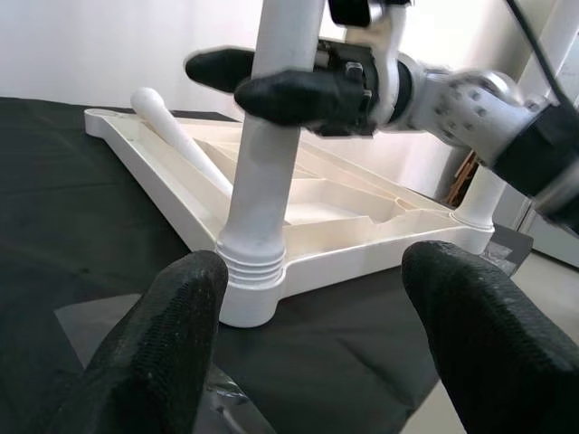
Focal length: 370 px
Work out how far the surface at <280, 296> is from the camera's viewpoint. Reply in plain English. The surface at <280, 296> sits 0.291 m from the camera.
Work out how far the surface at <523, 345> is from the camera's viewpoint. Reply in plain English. The surface at <523, 345> sits 0.060 m from the camera.
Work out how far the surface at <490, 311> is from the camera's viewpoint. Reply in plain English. The surface at <490, 311> sits 0.067 m from the camera.
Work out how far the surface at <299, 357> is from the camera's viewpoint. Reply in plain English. The surface at <299, 357> sits 0.247 m from the camera.
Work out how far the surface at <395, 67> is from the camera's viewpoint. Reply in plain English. The surface at <395, 67> sits 0.250 m from the camera.
